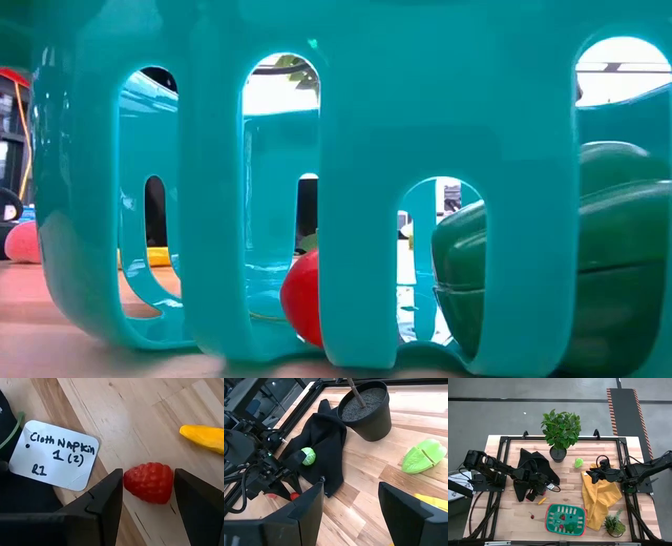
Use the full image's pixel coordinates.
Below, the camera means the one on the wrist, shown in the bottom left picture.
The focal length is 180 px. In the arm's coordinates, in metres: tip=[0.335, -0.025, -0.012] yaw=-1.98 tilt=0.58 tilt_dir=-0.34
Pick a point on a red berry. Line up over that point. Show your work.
Red berry: at (148, 483)
Going straight down, the gripper lands at: (152, 478)
Offset right in the picture ≈ -0.002 m
Offset up in the picture ≈ -0.003 m
Picture right, in the arm's axes = (cos(yaw), sin(yaw)) = (cos(-1.98), sin(-1.98)) = (-0.398, -0.917)
Picture up, in the arm's axes = (-sin(yaw), cos(yaw)) = (0.917, -0.398)
Move = offset right × picture right + offset up × picture up = -0.002 × (-0.398, -0.917) + (-0.003) × (0.917, -0.398) = (-0.002, 0.003) m
New position = tip + move = (0.335, -0.025) + (-0.002, 0.003) = (0.333, -0.022) m
Length of the move = √((-0.002)² + 0.003²) = 0.004 m
Already lined up (within 0.02 m)? 0.004 < 0.02, so yes
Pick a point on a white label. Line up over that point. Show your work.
White label: at (55, 456)
Going straight down, the gripper lands at: (152, 478)
Offset right in the picture ≈ -0.059 m
Offset up in the picture ≈ 0.014 m
Picture right, in the arm's axes = (cos(yaw), sin(yaw)) = (cos(-1.98), sin(-1.98)) = (-0.398, -0.917)
Picture up, in the arm's axes = (-sin(yaw), cos(yaw)) = (0.917, -0.398)
Move = offset right × picture right + offset up × picture up = -0.059 × (-0.398, -0.917) + 0.014 × (0.917, -0.398) = (0.036, 0.049) m
New position = tip + move = (0.335, -0.025) + (0.036, 0.049) = (0.371, 0.024) m
Length of the move = √(0.036² + 0.049²) = 0.061 m
Already lined up (within 0.02 m)? 0.061 ≥ 0.02, so no
